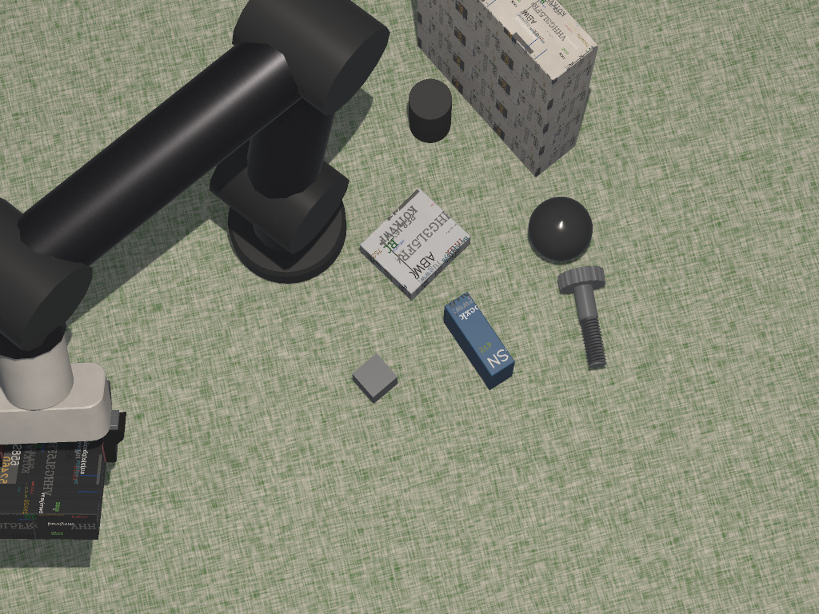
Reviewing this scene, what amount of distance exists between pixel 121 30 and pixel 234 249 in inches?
11.09

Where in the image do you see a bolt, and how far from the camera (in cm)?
(586,308), 205.0 cm

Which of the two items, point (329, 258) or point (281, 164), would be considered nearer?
point (281, 164)

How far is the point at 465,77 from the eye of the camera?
2082 millimetres

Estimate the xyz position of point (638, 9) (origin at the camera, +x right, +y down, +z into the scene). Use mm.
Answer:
(248, -321, 2168)

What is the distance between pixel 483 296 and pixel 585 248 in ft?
0.386

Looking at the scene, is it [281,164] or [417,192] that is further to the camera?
[417,192]

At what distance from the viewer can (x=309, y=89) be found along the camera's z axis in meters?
1.710

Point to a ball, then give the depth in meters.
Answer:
[560,229], 2.038 meters

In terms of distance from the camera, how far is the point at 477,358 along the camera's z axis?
79.25 inches

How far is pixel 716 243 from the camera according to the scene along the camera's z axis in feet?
6.895

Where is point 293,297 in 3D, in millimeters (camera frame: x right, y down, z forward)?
(-120, -10, 2089)

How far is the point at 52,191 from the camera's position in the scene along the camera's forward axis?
1735 mm

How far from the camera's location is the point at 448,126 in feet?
6.930

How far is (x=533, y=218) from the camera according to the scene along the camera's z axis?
2.059 meters

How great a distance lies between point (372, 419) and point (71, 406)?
353mm

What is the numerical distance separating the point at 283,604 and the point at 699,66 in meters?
0.721

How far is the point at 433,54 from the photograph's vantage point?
2129 millimetres
